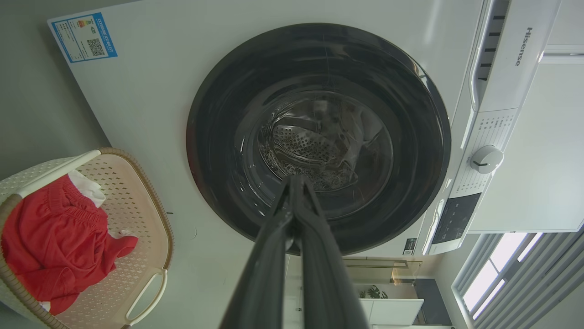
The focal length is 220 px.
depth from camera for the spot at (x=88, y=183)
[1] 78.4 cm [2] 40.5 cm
[2] 40.5 cm
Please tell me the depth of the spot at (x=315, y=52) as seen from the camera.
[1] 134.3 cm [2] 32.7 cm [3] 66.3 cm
[2] 32.7 cm
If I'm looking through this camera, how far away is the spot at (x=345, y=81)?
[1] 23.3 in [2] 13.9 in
[2] 13.9 in
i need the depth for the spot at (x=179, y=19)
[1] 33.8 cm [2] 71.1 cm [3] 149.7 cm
[1] 33.8 cm
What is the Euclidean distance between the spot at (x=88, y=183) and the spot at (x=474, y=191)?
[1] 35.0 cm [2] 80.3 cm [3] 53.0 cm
[2] 80.3 cm
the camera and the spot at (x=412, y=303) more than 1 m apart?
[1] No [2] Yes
[2] Yes
